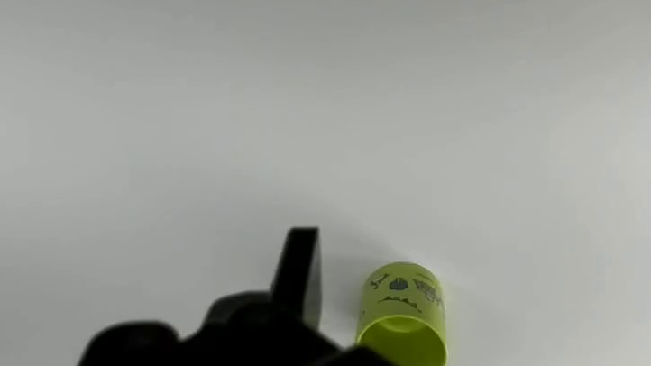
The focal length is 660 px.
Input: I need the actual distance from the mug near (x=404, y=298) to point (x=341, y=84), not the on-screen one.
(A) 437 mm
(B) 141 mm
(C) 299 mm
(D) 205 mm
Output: D
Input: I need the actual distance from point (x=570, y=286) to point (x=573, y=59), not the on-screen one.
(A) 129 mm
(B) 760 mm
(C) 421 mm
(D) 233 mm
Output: D
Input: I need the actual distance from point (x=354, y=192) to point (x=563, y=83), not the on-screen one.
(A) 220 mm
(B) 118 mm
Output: A
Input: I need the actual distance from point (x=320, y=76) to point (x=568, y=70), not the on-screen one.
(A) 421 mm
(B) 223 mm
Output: B
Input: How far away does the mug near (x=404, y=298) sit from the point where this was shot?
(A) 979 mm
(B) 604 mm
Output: B
